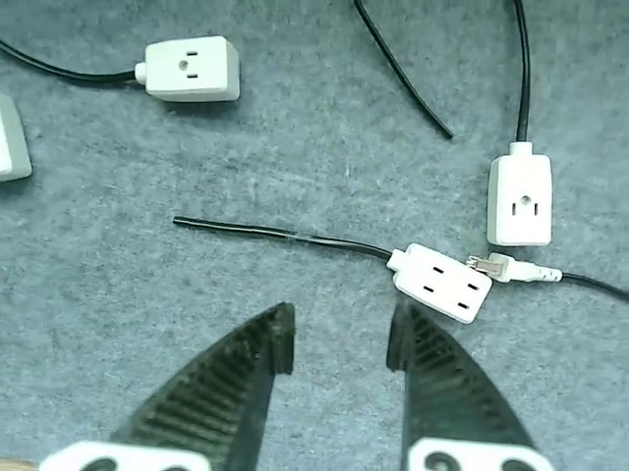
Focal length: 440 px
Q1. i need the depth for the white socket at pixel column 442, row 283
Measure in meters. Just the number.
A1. 0.250

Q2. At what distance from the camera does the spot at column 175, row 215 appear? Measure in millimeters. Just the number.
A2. 271

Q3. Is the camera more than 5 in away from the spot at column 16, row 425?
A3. yes

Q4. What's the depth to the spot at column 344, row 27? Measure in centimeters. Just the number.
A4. 25.9

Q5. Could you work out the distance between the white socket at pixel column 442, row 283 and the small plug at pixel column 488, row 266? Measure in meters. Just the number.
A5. 0.028

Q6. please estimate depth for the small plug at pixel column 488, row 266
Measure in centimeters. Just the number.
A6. 25.2

